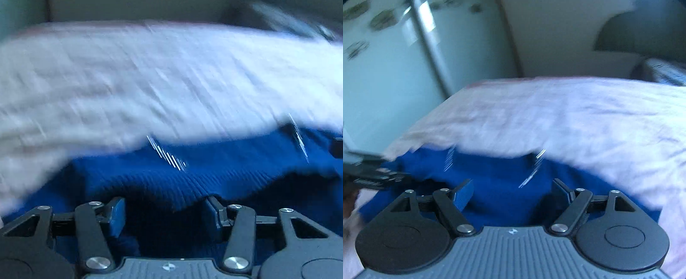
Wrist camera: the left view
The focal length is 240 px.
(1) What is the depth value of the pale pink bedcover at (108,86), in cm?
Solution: 31.4 centimetres.
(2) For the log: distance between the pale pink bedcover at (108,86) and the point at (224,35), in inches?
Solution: 13.2 inches.
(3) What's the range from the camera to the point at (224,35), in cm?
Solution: 50.8 centimetres.
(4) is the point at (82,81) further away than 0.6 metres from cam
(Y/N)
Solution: N.
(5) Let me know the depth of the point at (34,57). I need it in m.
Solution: 0.367 metres.
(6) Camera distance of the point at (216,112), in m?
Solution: 0.297 metres.
